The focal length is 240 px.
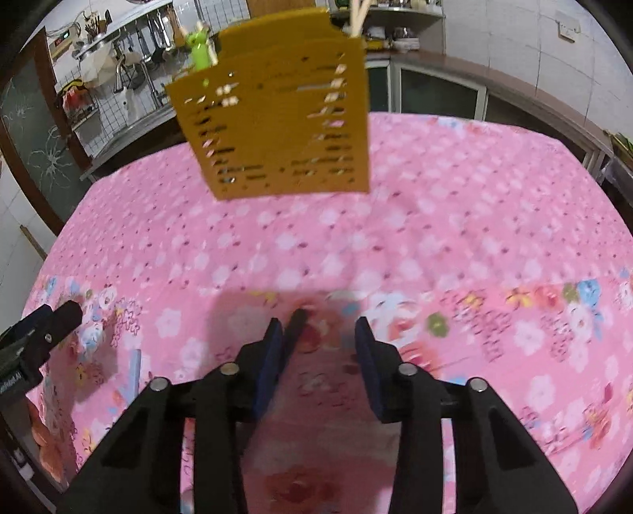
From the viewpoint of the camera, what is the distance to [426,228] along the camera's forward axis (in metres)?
0.168

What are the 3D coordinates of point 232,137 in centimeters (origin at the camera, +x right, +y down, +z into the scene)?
(-6.8, -9.9, 17.1)

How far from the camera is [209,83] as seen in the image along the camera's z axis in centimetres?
13.0

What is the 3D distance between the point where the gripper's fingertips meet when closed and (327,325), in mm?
8

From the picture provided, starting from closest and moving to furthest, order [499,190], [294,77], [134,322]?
[294,77]
[134,322]
[499,190]

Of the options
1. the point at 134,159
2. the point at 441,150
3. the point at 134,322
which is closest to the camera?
the point at 134,322

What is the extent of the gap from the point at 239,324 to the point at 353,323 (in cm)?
6.9

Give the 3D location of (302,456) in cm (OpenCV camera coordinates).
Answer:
(-0.8, 10.0, 9.3)

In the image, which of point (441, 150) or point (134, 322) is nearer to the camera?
point (134, 322)

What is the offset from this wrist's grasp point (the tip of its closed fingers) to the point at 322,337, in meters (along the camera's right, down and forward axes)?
(0.002, 0.007, 0.003)

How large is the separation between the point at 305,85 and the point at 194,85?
85 millimetres

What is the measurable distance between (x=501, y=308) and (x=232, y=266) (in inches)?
7.42

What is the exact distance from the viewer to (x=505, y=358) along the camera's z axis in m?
0.103

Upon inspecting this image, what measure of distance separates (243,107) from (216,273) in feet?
0.414

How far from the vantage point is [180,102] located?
0.141 meters

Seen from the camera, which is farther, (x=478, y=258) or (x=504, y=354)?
(x=478, y=258)

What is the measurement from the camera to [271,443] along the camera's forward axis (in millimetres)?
99

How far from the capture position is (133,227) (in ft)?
0.744

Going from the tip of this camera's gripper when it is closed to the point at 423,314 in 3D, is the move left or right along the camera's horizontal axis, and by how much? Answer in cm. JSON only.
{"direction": "right", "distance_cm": 6.1}

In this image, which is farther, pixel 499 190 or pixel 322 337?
pixel 499 190

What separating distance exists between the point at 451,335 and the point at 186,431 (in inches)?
6.55

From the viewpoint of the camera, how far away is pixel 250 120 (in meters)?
0.158

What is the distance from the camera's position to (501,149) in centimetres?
23.1

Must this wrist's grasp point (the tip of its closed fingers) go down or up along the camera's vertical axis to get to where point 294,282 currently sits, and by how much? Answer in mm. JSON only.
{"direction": "up", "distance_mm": 22}

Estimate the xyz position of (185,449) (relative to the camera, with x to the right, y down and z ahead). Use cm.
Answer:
(-7.8, 11.2, 9.5)

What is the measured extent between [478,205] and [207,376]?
22.5cm

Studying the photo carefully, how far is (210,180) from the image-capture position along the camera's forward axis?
0.209m
